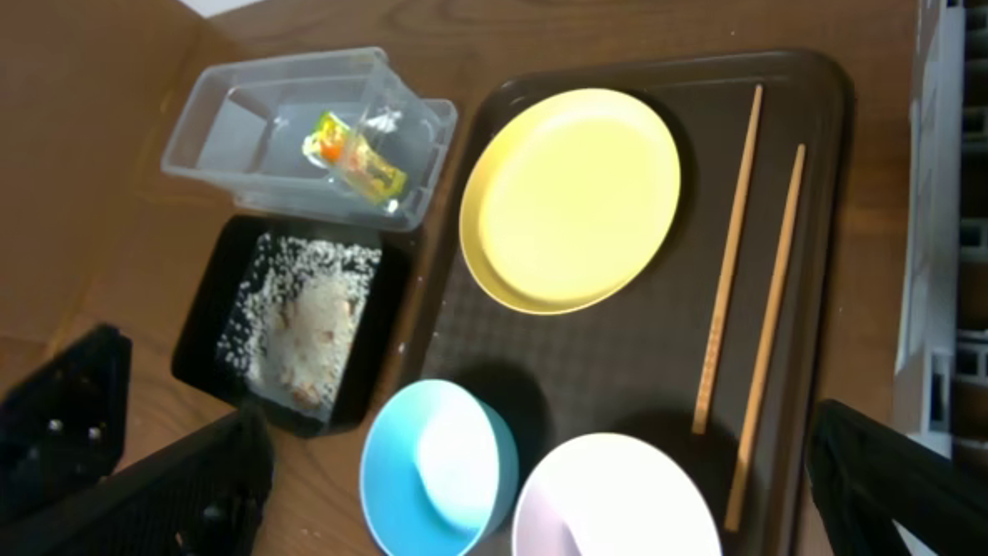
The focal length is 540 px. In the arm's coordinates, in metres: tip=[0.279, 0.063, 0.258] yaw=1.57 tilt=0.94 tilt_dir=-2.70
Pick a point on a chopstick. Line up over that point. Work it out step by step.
Chopstick: at (736, 500)
Spot straight below the gripper: (764, 469)
Gap right in the picture ≈ -0.016 m
Gap up in the picture ≈ -0.016 m
Picture right, in the arm's axes = (cos(yaw), sin(yaw)) = (cos(1.57), sin(1.57)) = (0.001, 1.000)
Picture up, in the arm's axes = (-sin(yaw), cos(yaw)) = (-1.000, 0.001)
Move = gap right × picture right + gap up × picture up = -0.016 × (0.001, 1.000) + (-0.016) × (-1.000, 0.001) = (0.016, -0.016) m
Goal = tip + move = (0.279, 0.063) + (0.016, -0.016) = (0.295, 0.047) m
Length of the move = √(0.016² + (-0.016)²) = 0.023 m
Lined up before the move (within 0.02 m)? 0.023 ≥ 0.02, so no
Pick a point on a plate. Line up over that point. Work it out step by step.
Plate: at (569, 204)
Spot straight below the gripper: (764, 469)
Gap right in the picture ≈ -0.113 m
Gap up in the picture ≈ 0.193 m
Picture right, in the arm's axes = (cos(yaw), sin(yaw)) = (cos(1.57), sin(1.57)) = (0.001, 1.000)
Picture up, in the arm's axes = (-sin(yaw), cos(yaw)) = (-1.000, 0.001)
Move = gap right × picture right + gap up × picture up = -0.113 × (0.001, 1.000) + 0.193 × (-1.000, 0.001) = (-0.193, -0.113) m
Goal = tip + move = (0.279, 0.063) + (-0.193, -0.113) = (0.086, -0.050) m
Length of the move = √((-0.193)² + (-0.113)²) = 0.224 m
Lined up before the move (within 0.02 m)? 0.224 ≥ 0.02, so no
